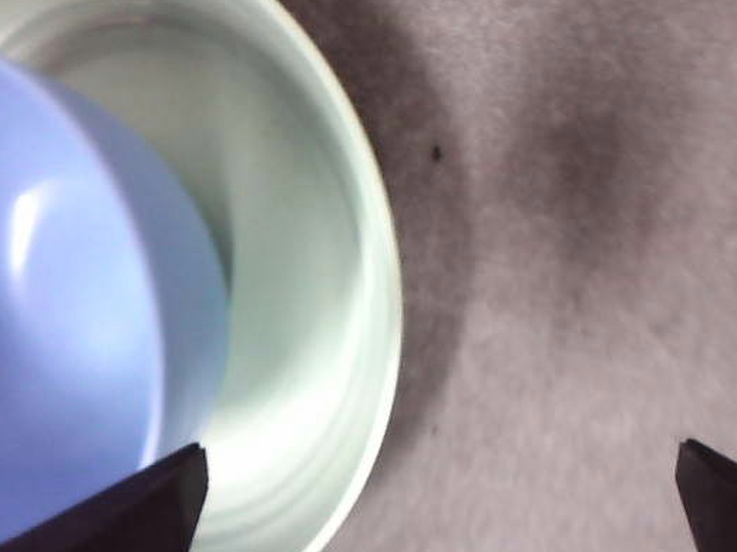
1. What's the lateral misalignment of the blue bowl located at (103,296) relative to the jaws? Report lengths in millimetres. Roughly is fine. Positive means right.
-108
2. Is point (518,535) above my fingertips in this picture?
no
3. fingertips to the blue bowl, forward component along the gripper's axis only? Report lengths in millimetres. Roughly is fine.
88
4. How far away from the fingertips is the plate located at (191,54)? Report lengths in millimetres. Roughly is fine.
145
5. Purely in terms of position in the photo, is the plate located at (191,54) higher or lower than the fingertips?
higher
